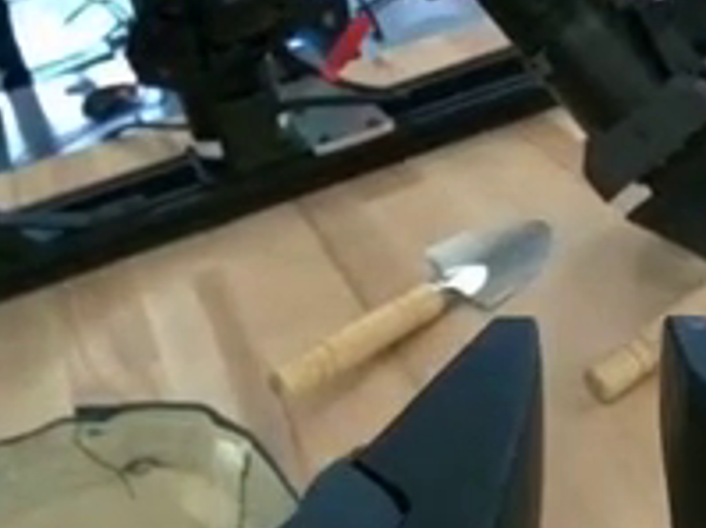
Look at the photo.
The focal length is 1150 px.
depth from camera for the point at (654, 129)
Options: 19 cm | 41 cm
41 cm
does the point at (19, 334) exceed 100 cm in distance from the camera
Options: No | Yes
No
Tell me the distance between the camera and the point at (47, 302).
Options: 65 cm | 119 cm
65 cm
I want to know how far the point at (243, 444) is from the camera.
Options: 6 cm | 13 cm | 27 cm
27 cm
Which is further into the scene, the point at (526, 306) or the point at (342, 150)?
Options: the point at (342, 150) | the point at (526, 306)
the point at (342, 150)
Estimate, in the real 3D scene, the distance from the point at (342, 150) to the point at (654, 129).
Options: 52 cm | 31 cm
31 cm
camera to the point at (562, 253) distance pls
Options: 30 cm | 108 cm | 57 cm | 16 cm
57 cm
